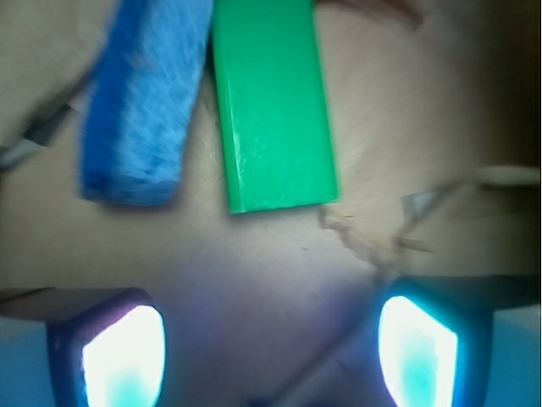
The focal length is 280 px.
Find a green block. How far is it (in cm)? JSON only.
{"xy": [271, 106], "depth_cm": 7.2}
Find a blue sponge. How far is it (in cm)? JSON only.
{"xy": [143, 103], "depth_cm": 5.5}
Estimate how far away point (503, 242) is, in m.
0.095
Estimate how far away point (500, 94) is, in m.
0.098
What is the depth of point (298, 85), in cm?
7.4
